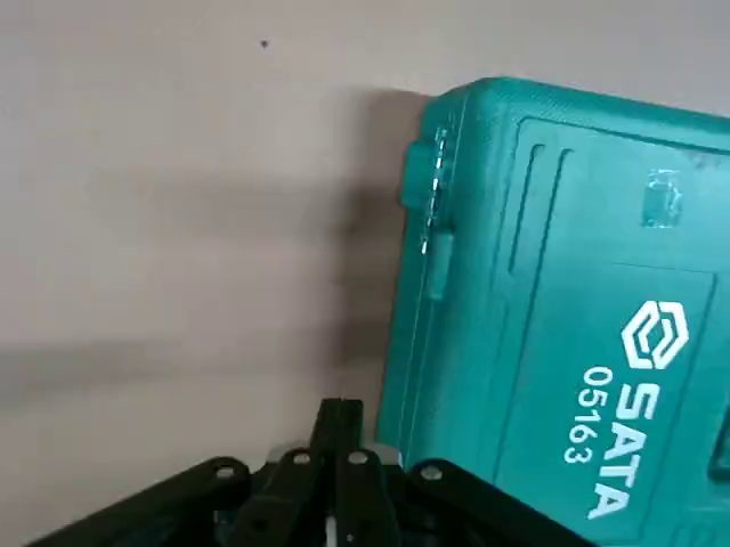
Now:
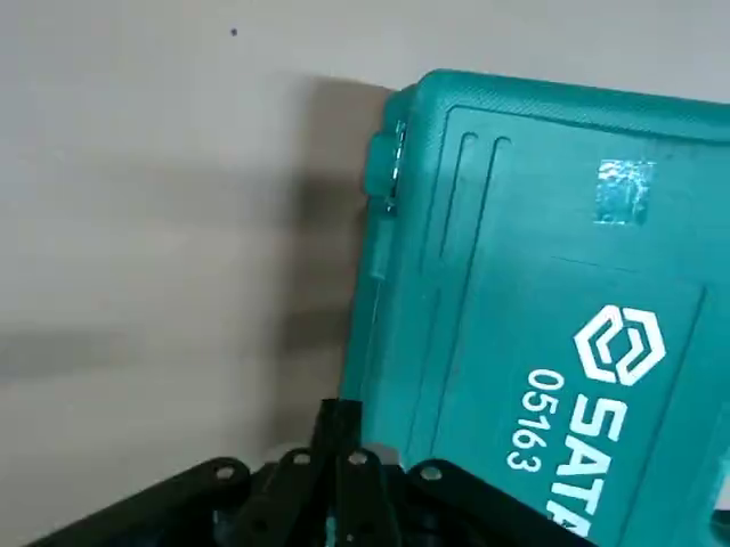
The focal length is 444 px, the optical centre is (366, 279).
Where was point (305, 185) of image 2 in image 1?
[356, 196]
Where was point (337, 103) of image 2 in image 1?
[383, 112]
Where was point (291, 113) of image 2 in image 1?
[338, 125]
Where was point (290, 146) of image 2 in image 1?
[337, 157]
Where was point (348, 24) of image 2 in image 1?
[393, 33]
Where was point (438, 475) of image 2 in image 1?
on the gripper
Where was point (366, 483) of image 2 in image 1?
on the gripper
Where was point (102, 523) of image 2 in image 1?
on the gripper
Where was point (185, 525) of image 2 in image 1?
on the gripper
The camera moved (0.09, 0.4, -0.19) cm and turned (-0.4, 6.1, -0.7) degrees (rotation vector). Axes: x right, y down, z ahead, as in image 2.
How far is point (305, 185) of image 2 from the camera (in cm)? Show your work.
Same point in image 1: (356, 196)
Lens distortion: small
With the camera's turn undone = (356, 196) rotated by (0.4, -6.1, 0.7) degrees = (309, 192)
Disparity in y = 192 − 185 = 7 px, too small to triangulate
Depth by eye ≈ 27.1 cm
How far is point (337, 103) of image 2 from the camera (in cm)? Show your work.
Same point in image 1: (383, 112)
Lens distortion: small
With the camera's turn undone = (383, 112) rotated by (0.4, -6.1, 0.7) degrees = (338, 108)
Disparity in y = 108 − 103 = 5 px, too small to triangulate
Depth by eye ≈ 26.7 cm
